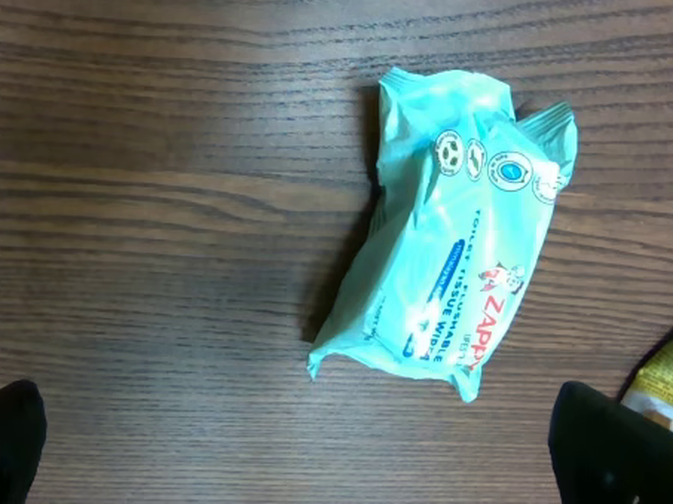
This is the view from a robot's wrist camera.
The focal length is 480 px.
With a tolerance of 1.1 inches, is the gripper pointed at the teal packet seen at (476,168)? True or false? false
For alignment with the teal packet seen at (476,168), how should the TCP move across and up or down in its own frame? right 2.4 inches, up 0.9 inches
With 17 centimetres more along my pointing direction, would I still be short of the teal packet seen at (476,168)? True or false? false
